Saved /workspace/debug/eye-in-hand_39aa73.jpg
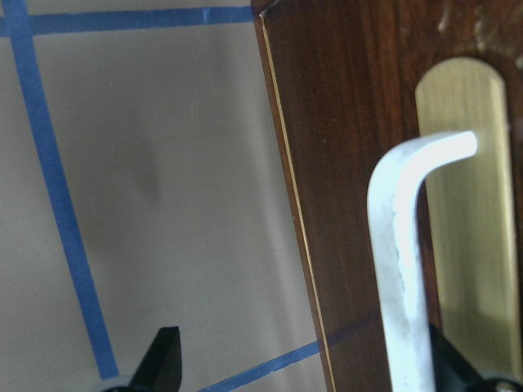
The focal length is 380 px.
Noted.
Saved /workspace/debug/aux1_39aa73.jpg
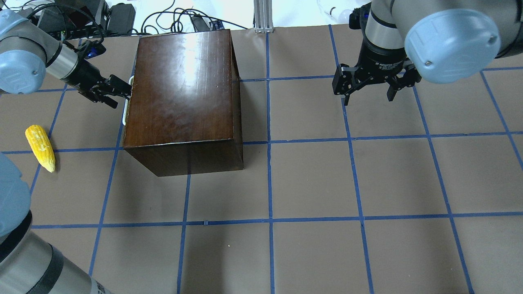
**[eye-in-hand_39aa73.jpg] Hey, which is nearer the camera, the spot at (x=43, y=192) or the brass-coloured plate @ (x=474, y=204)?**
The brass-coloured plate @ (x=474, y=204).

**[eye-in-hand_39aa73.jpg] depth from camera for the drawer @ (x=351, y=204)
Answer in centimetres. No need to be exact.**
About 20cm.

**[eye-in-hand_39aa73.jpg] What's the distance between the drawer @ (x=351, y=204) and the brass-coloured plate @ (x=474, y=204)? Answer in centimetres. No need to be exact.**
About 8cm.

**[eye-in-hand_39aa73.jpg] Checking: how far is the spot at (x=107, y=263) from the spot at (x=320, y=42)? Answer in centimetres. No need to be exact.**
About 17cm.

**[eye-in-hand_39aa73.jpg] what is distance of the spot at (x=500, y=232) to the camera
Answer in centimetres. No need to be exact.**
About 11cm.

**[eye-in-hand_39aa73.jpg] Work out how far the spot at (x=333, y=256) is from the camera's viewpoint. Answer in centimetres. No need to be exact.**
About 23cm.

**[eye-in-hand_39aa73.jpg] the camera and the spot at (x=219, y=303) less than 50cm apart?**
Yes.

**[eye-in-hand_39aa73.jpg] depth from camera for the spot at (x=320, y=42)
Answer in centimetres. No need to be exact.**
About 18cm.

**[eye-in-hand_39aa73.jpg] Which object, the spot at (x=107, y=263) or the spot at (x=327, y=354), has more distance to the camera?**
The spot at (x=327, y=354).

